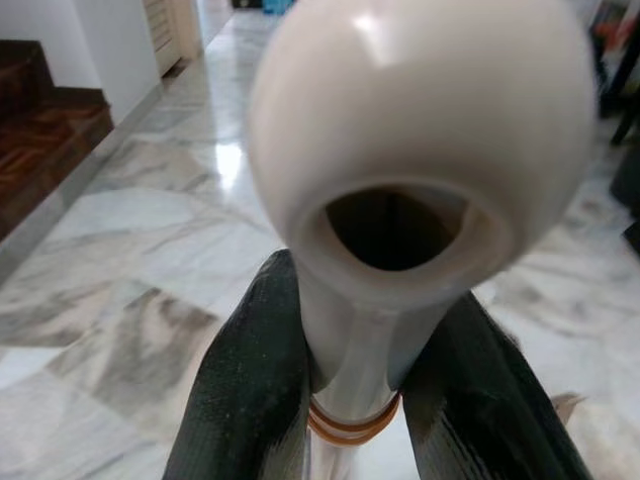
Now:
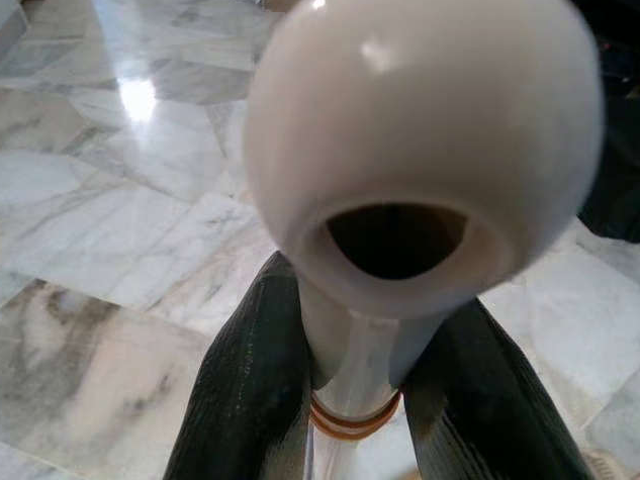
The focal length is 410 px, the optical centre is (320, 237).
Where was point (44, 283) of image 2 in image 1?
[159, 292]
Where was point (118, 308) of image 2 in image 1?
[215, 319]
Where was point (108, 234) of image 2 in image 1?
[213, 258]
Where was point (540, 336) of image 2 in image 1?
[618, 393]
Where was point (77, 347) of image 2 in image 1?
[181, 346]
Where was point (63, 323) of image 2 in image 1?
[171, 326]
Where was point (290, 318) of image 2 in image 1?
on the gripper
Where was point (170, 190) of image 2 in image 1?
[266, 227]
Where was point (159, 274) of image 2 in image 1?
hidden
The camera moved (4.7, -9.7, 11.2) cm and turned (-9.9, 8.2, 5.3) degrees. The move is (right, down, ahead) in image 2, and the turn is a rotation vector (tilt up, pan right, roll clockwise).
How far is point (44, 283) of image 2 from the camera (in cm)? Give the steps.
Match in image 1: (159, 292)
Lens distortion: small
With the camera's turn undone = (159, 292) rotated by (9.9, -8.2, -5.3) degrees = (92, 240)
Shift in x = 92 - 44 = 48 px
Pixels from centre = 92 - 320 = -228 px
Depth = (focal length * move right - pixels from centre * move ahead) / shift = (410 * 4.7 - (-228) * 11.2) / 48 = (1927 - (-2553.6)) / 48 = 4480.6 / 48 = 93.3 cm
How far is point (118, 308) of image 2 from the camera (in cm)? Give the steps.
Match in image 1: (215, 319)
Lens distortion: small
With the camera's turn undone = (215, 319) rotated by (9.9, -8.2, -5.3) degrees = (158, 261)
Shift in y = 261 - 308 = -47 px
Pixels from centre = 261 - 237 = 24 px
Depth = (focal length * move down - pixels from centre * move ahead) / shift = (410 * (-9.7) - 24 * 11.2) / (-47) = (-3977 - 268.8) / (-47) = -4245.8 / (-47) = 90.3 cm
